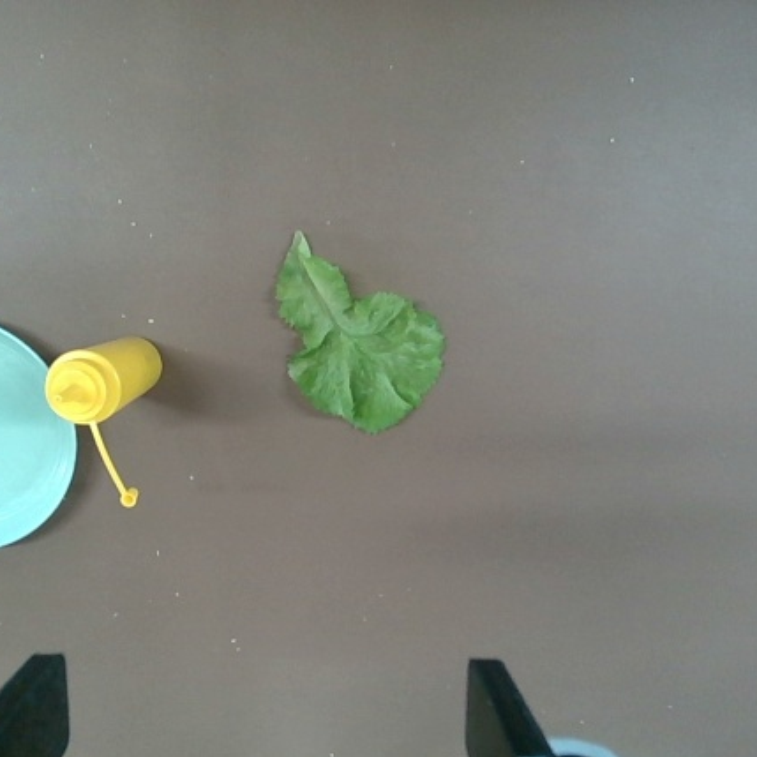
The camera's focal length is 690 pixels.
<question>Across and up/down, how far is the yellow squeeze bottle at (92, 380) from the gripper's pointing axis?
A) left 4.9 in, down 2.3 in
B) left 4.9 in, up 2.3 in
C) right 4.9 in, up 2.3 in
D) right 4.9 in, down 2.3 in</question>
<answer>B</answer>
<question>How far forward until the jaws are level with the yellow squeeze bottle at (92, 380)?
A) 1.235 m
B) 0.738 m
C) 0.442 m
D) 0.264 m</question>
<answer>D</answer>
